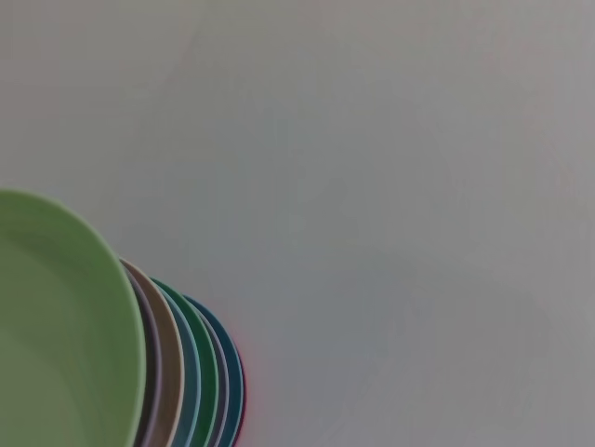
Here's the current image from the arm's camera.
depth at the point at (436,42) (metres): 0.61
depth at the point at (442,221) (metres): 0.54
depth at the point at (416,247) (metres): 0.54
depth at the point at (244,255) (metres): 0.56
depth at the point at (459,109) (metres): 0.58
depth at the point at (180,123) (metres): 0.64
